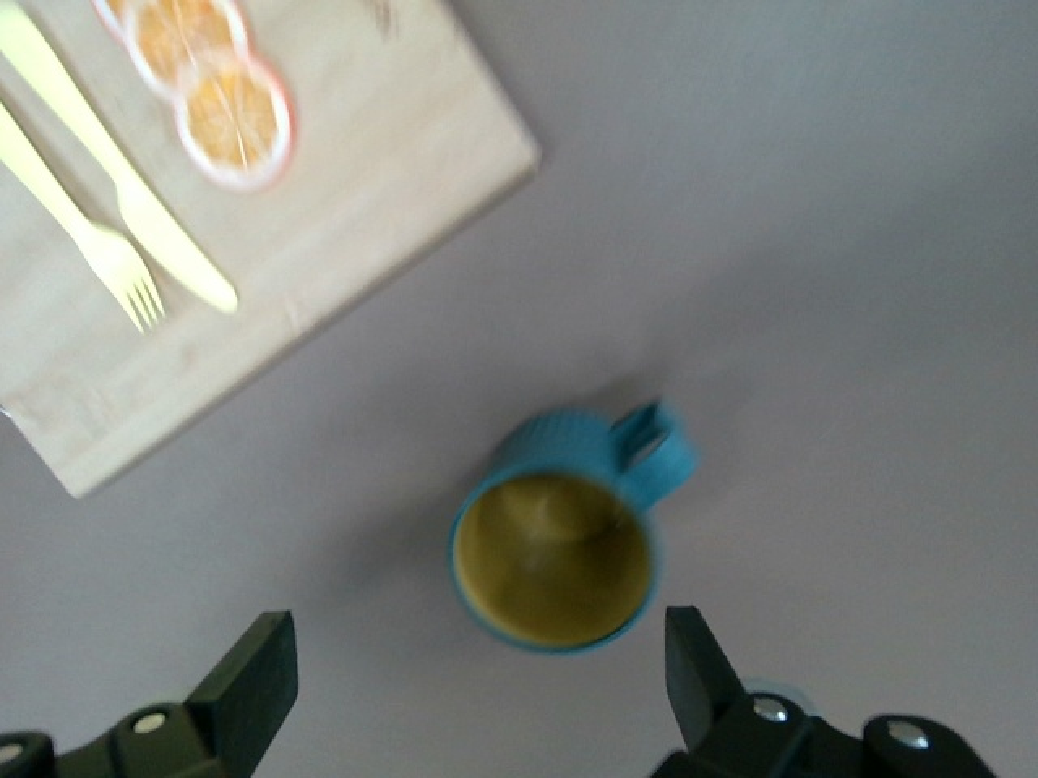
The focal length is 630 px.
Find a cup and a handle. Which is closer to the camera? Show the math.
Cup: at (553, 538), depth ≈ 33.0 cm
Handle: at (657, 457), depth ≈ 24.4 cm
Depths: 24.4 < 33.0
Answer: handle
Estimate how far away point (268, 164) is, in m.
0.301
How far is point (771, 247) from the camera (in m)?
0.303
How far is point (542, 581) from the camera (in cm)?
30.8
